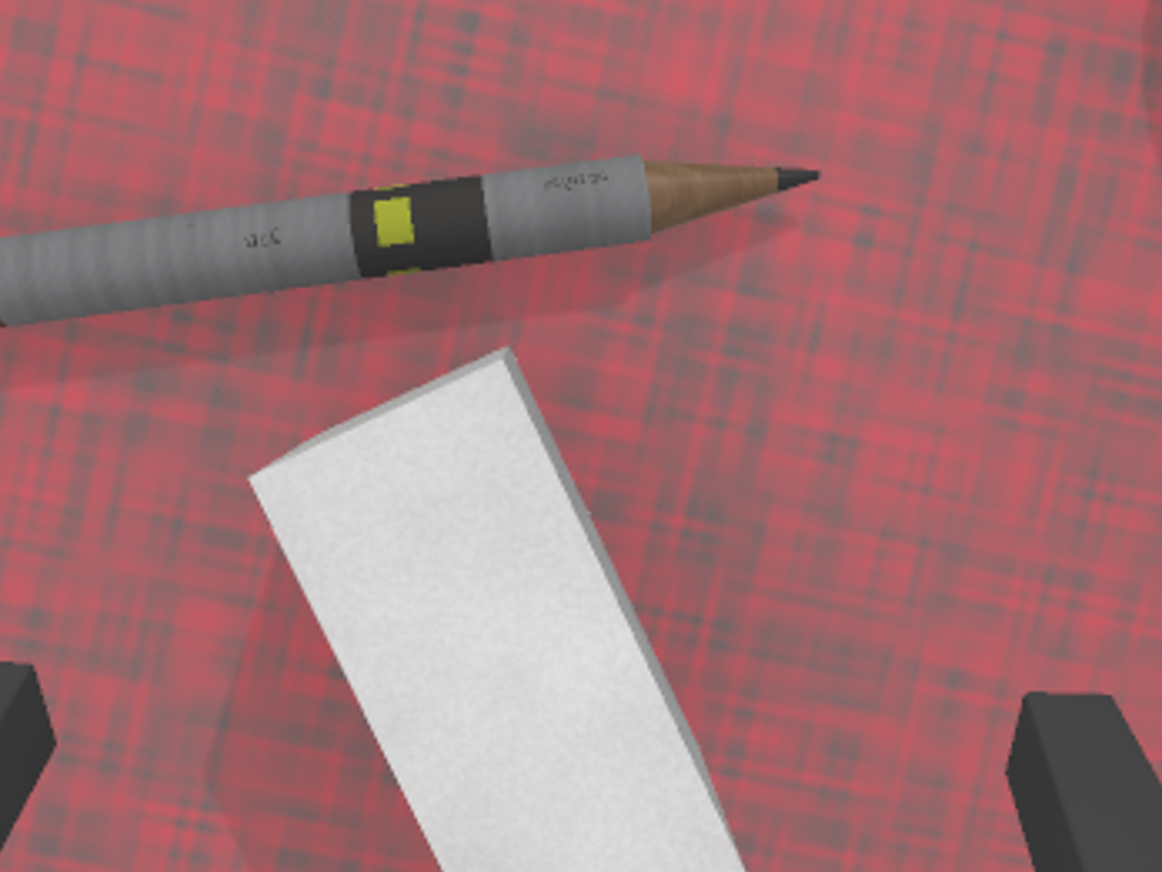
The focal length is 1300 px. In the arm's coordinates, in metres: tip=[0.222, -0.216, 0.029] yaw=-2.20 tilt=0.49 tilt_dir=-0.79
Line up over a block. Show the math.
Block: pixel (502, 666)
Where the gripper would land: (527, 673)
Offset right in the image ≈ -0.003 m
Offset up in the image ≈ 0.000 m
Image right, in the arm's axes = (cos(yaw), sin(yaw)) = (cos(-2.20), sin(-2.20)) = (-0.589, -0.808)
Image up, in the arm's axes = (-sin(yaw), cos(yaw)) = (0.808, -0.589)
Move = offset right · image right + offset up · image up = -0.003 · (-0.589, -0.808) + 0.000 · (0.808, -0.589) = (0.002, 0.002) m
Goal = tip + move = (0.222, -0.216) + (0.002, 0.002) = (0.224, -0.214) m
Length of the move = √(0.002² + 0.002²) = 0.003 m
Lined up already (within 0.02 m)? 0.003 < 0.02, so yes
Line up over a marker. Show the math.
Marker: pixel (315, 242)
Where the gripper would land: (527, 673)
Offset right in the image ≈ -0.028 m
Offset up in the image ≈ 0.047 m
Image right, in the arm's axes = (cos(yaw), sin(yaw)) = (cos(-2.20), sin(-2.20)) = (-0.589, -0.808)
Image up, in the arm's axes = (-sin(yaw), cos(yaw)) = (0.808, -0.589)
Move = offset right · image right + offset up · image up = -0.028 · (-0.589, -0.808) + 0.047 · (0.808, -0.589) = (0.054, -0.005) m
Goal = tip + move = (0.222, -0.216) + (0.054, -0.005) = (0.276, -0.221) m
Length of the move = √(0.054² + (-0.005)²) = 0.054 m
Lined up already (within 0.02 m)? 0.054 ≥ 0.02, so no
